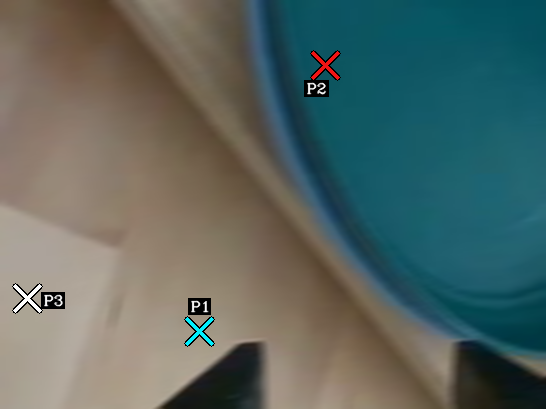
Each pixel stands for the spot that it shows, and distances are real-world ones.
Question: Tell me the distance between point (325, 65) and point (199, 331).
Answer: 3.9 inches

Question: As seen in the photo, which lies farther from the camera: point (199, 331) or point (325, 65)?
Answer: point (199, 331)

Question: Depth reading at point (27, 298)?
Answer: 8.0 inches

